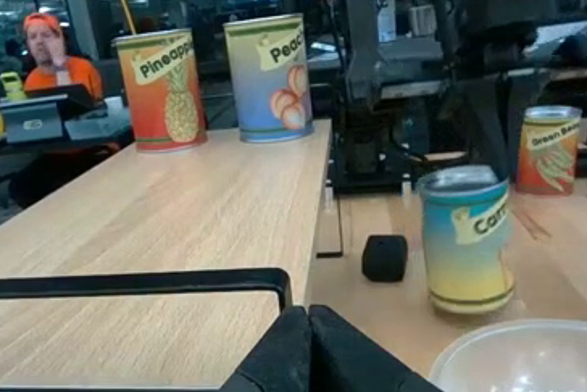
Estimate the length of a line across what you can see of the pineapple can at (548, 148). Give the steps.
Physical size ≈ 10.8 cm
Edges: (544, 195), (552, 106)
Size in the image = √((552 - 544)² + (195 - 106)²) = 89 px
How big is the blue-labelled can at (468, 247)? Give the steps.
Physical size ≈ 11.6 cm
Edges: (461, 166), (474, 314)
Size in the image = √((474 - 461)² + (314 - 166)²) = 149 px
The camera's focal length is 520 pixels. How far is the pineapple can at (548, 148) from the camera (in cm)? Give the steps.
Depth = focal length × physical size / size in the image = 520 × 10.8 / 89 = 63.1 cm
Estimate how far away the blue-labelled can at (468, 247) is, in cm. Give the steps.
Depth = focal length × physical size / size in the image = 520 × 11.6 / 149 = 40.5 cm
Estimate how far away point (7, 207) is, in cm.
356.1
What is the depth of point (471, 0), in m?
0.378
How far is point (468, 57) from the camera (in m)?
0.397
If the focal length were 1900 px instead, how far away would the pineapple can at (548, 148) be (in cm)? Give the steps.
Depth = focal length × physical size / size in the image = 1900 × 10.8 / 89 = 230.6 cm
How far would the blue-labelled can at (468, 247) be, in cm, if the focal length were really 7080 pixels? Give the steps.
Depth = focal length × physical size / size in the image = 7080 × 11.6 / 149 = 551.2 cm
